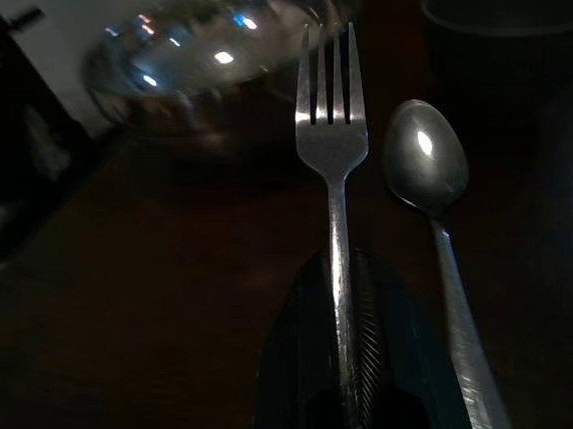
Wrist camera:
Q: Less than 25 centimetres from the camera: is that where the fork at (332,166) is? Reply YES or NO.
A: YES
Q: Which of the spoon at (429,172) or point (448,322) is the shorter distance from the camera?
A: point (448,322)
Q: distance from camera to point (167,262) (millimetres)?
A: The camera is 197 millimetres from point (167,262).
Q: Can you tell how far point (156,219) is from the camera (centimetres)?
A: Somewhere near 22.4 centimetres.
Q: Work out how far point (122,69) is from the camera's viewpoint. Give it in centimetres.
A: Point (122,69) sits about 24.3 centimetres away.
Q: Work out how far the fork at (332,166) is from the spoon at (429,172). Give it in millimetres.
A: Just about 62 millimetres.
